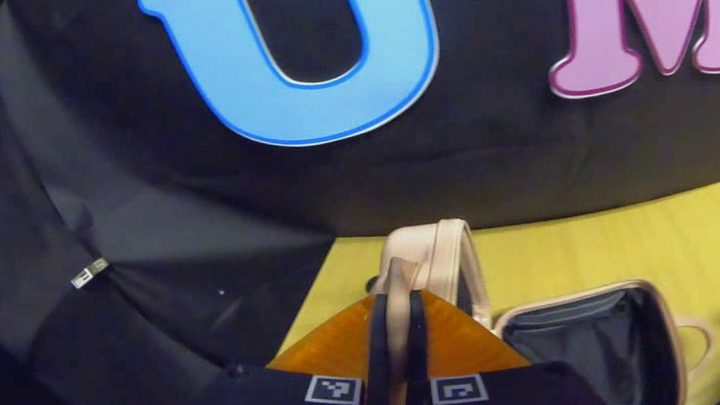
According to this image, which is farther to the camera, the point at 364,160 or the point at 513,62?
the point at 364,160

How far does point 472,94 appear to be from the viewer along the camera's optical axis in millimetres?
326

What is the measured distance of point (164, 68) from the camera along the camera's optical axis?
35.4cm

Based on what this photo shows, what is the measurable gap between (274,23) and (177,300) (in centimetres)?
69.4

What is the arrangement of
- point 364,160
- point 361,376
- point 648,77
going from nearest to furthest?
point 361,376
point 648,77
point 364,160

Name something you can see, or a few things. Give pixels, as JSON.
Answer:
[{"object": "table", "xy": [713, 230]}]

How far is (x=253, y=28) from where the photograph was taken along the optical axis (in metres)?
0.280

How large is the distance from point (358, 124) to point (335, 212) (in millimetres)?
228

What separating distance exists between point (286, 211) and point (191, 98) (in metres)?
0.283

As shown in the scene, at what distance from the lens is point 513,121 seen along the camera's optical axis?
34.7 cm

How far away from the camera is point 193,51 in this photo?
31.8 centimetres

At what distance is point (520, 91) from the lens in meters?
0.309

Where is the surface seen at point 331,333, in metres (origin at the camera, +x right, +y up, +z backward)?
(-0.012, -0.056, -0.112)

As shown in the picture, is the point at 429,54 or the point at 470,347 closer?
the point at 470,347

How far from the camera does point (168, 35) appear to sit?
297mm

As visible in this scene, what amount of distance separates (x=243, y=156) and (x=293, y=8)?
0.282m

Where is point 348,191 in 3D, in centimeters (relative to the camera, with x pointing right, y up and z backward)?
(-1.8, 1.8, -51.0)

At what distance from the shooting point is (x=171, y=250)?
2.046 feet
